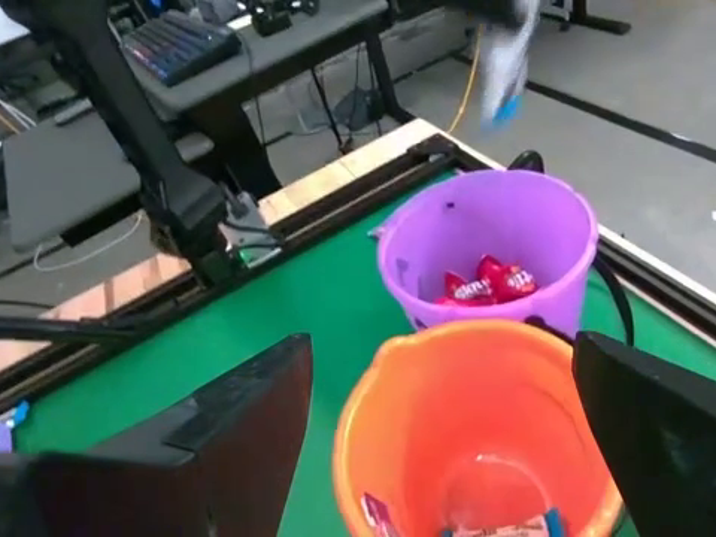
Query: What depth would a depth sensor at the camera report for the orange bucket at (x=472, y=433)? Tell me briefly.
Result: Around 372 mm.
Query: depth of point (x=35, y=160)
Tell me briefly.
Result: 1078 mm.
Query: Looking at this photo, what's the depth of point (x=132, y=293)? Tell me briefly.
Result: Estimated at 719 mm.
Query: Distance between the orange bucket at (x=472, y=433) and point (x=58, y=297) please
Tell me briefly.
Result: Looks like 2528 mm.
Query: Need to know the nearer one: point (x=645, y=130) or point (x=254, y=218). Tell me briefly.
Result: point (x=254, y=218)
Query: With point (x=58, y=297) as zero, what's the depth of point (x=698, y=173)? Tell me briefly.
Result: Close to -705 mm.
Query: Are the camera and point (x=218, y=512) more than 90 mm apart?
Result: no
